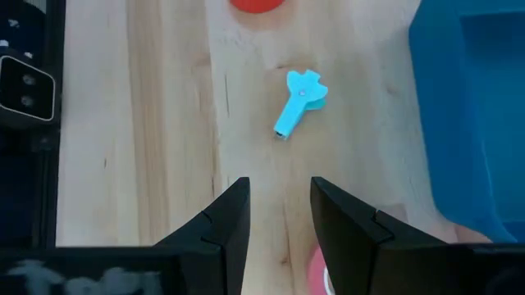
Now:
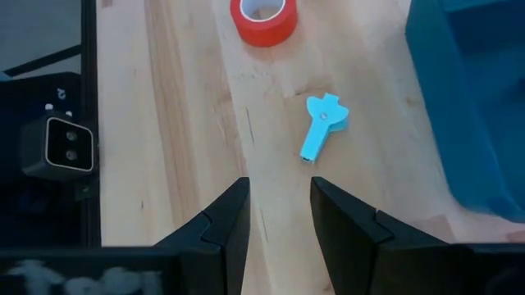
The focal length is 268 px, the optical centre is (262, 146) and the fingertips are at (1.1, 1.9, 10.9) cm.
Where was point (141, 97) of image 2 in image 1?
[113, 49]
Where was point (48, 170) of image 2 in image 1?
[2, 115]
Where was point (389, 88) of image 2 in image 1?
[371, 74]
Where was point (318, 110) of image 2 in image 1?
[298, 86]
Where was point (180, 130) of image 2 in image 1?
[152, 89]
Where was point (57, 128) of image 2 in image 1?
[12, 68]
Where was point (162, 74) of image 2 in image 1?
[139, 26]
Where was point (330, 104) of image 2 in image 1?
[310, 81]
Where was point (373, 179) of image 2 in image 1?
[341, 163]
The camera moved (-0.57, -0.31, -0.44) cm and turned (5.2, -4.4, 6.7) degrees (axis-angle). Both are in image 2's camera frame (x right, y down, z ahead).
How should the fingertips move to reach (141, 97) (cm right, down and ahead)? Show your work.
In image 1: (113, 49)
Lens distortion: small
With the camera's turn undone = (113, 49) rotated by (-5.2, 4.4, -6.7) degrees = (134, 94)
Parallax in x = 134 - 141 = -7 px, too small to triangulate
Depth by eye: about 27.1 cm
Right of the camera = (x - centre x) * depth / focal length = (141 - 262) * 27.1 / 268 = -12.2 cm
Down from the camera = (y - centre y) * depth / focal length = (97 - 146) * 27.1 / 268 = -5.0 cm
Offset = (right, down, depth) - fingertips = (-12.2, -5.0, 27.1) - (1.1, 1.9, 10.9) = (-13.3, -6.9, 16.2) cm
Would the fingertips close on that exact spot? no
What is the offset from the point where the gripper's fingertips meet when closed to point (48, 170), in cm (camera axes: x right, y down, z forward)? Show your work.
In image 1: (2, 115)
Lens distortion: small, but the shift is too small to rely on once the turn is undone
Depth by eye: about 21.2 cm
Right of the camera: about -17.1 cm
Down from the camera: about 1.9 cm
Offset = (right, down, depth) - fingertips = (-17.1, 1.9, 21.2) - (1.1, 1.9, 10.9) = (-18.2, 0.0, 10.3) cm
Would the fingertips close on that exact spot? no
